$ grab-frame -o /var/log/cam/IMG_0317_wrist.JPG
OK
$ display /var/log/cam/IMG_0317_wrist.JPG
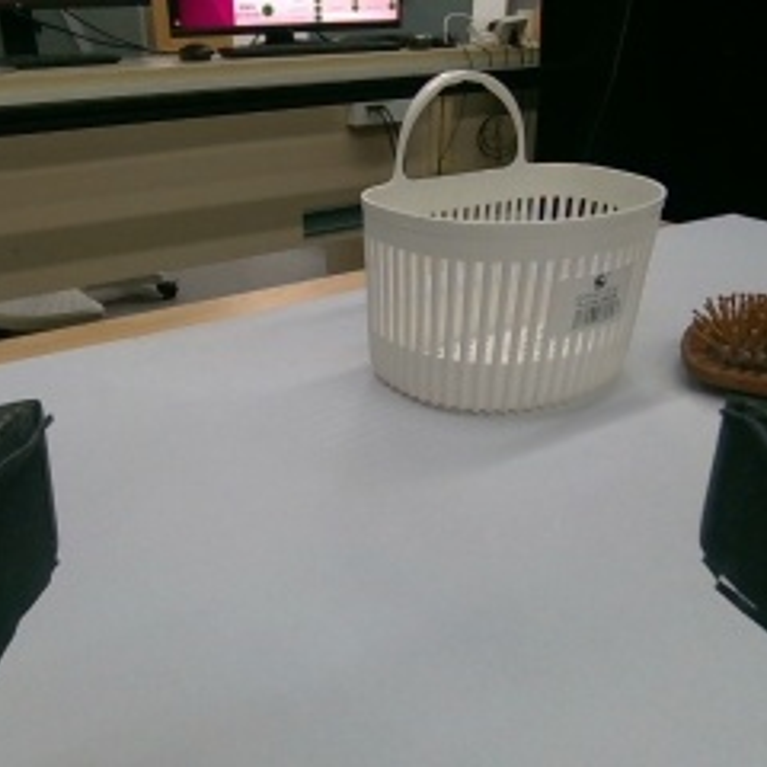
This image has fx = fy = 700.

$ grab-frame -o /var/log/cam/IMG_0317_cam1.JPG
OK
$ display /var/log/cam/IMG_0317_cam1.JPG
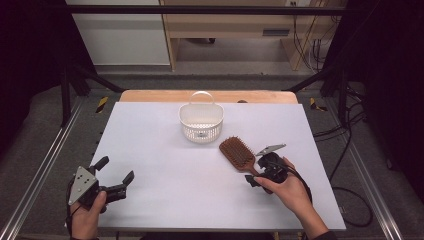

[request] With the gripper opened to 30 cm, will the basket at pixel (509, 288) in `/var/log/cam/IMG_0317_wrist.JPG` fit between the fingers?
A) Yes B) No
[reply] A
